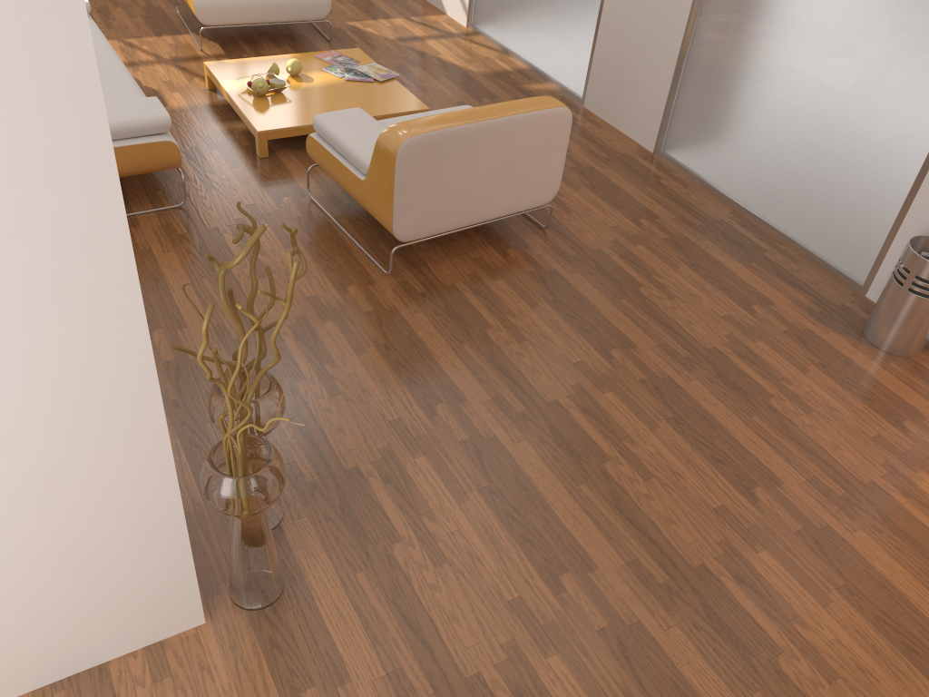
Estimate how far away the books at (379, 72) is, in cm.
489.1
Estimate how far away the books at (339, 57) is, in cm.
501.7
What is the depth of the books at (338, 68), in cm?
489.9
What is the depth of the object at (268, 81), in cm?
452.5
